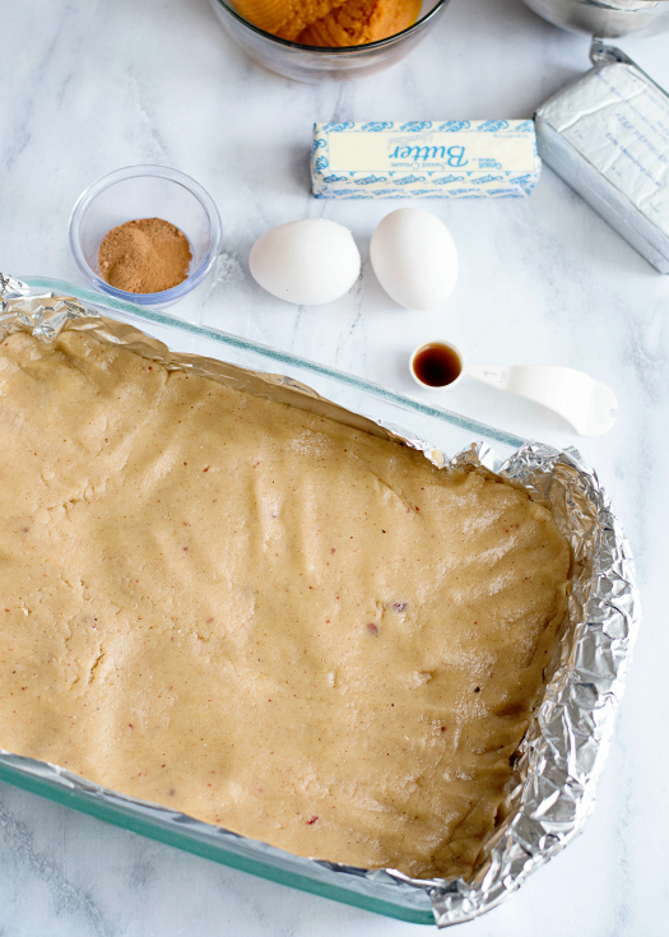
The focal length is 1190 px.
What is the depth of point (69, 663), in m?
0.536
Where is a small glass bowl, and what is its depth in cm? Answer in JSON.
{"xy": [145, 204], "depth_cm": 62.8}
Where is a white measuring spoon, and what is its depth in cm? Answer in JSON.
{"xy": [523, 383], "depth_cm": 59.9}
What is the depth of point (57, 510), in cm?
55.2
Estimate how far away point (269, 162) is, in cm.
63.0
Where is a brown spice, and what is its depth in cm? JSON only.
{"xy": [144, 256], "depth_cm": 60.3}
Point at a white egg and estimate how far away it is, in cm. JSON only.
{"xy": [306, 261], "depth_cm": 58.6}
